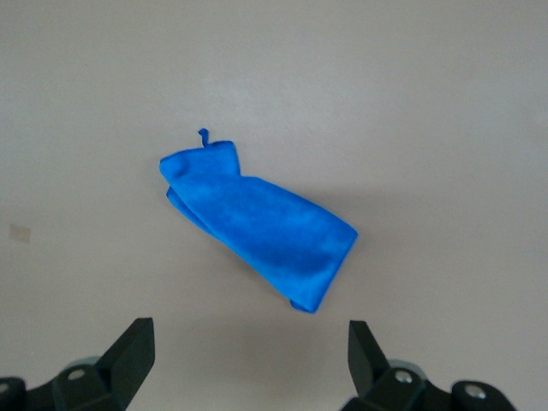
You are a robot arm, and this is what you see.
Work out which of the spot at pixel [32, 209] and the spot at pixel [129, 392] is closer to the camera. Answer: The nearer to the camera, of the spot at pixel [32, 209] and the spot at pixel [129, 392], is the spot at pixel [129, 392].
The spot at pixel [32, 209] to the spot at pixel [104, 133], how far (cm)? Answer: The segment joining the spot at pixel [32, 209] and the spot at pixel [104, 133] has a length of 15.6 centimeters.
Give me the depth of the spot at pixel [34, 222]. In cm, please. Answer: The distance from the camera to the spot at pixel [34, 222] is 47.3 centimeters.
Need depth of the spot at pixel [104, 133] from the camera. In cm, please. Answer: The camera depth at the spot at pixel [104, 133] is 45.2 centimeters.
